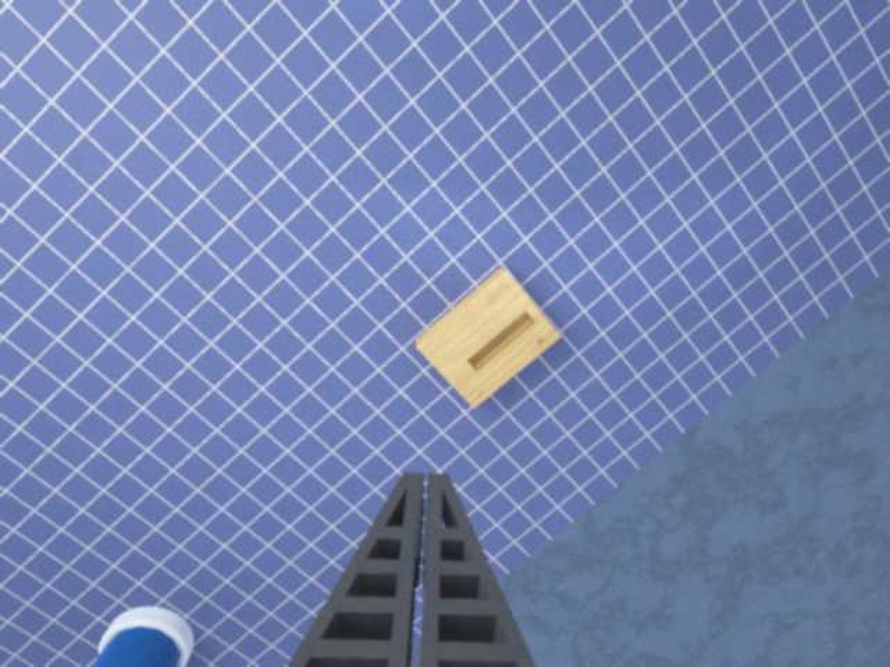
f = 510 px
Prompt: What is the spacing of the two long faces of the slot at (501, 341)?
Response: 1.6 cm

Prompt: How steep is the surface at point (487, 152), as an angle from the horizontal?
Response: 0°

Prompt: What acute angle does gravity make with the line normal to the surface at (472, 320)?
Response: 0°

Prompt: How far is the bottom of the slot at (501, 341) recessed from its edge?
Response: 1.6 cm

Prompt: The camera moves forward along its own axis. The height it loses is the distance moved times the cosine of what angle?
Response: 17°

